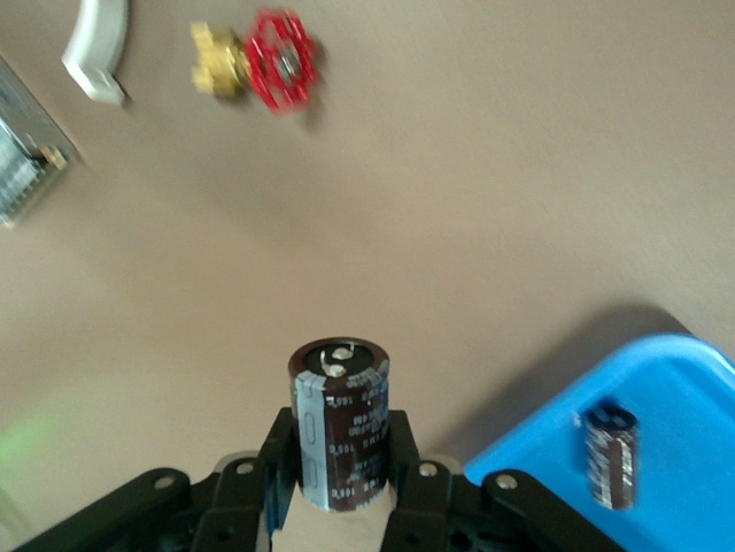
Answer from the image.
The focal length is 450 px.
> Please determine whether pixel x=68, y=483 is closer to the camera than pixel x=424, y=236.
No.
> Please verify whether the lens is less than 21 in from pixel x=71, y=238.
Yes.
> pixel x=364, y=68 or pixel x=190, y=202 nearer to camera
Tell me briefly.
Pixel x=364, y=68 is in front.
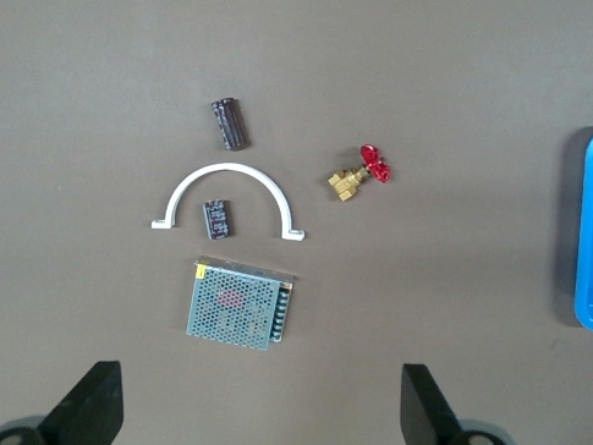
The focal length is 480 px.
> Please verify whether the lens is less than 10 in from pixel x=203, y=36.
No.
